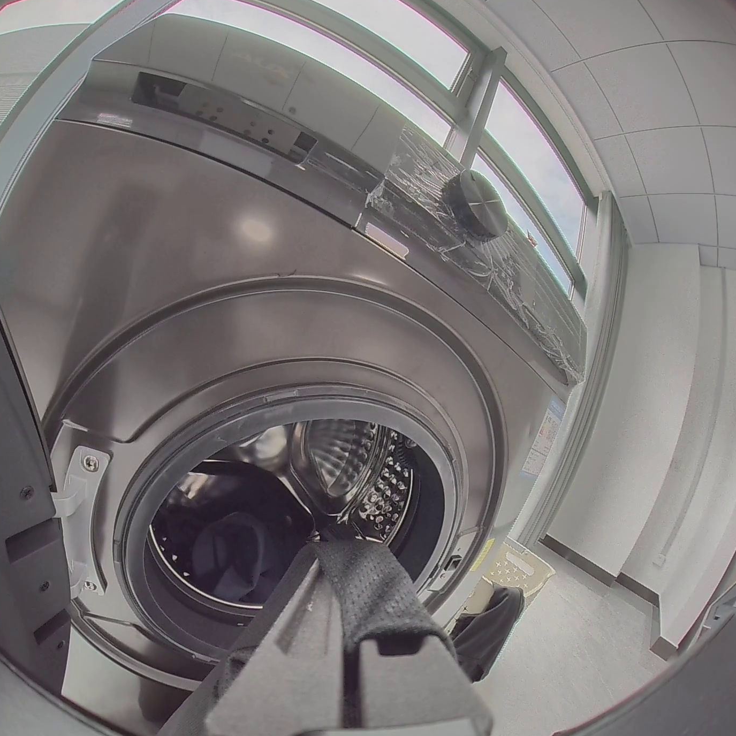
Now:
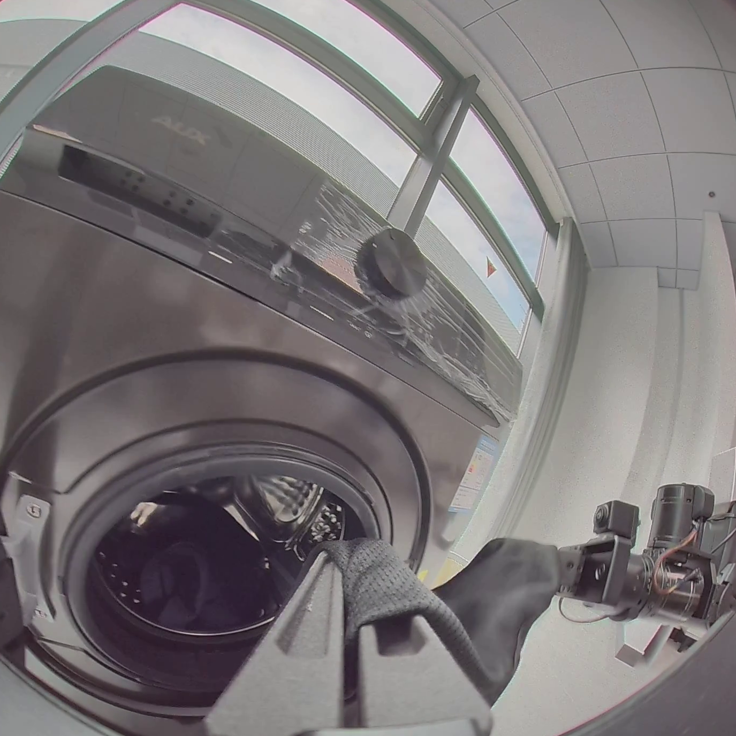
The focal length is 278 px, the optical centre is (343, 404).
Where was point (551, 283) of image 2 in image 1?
[592, 258]
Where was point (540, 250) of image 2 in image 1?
[580, 225]
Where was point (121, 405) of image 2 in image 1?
[198, 338]
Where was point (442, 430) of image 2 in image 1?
[519, 384]
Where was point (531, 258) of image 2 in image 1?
[570, 234]
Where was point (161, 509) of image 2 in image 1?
[212, 480]
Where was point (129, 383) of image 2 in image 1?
[210, 313]
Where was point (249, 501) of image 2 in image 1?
[304, 471]
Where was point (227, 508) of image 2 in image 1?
[282, 478]
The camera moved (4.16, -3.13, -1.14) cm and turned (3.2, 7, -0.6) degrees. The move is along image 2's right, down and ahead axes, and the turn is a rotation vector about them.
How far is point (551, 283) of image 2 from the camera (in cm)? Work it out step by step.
Match in image 1: (592, 258)
Lens distortion: too large to triangulate
Depth by eye ≈ 179.0 cm
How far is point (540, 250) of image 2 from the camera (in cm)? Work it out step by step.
Match in image 1: (580, 225)
Lens distortion: too large to triangulate
Depth by eye ≈ 186.0 cm
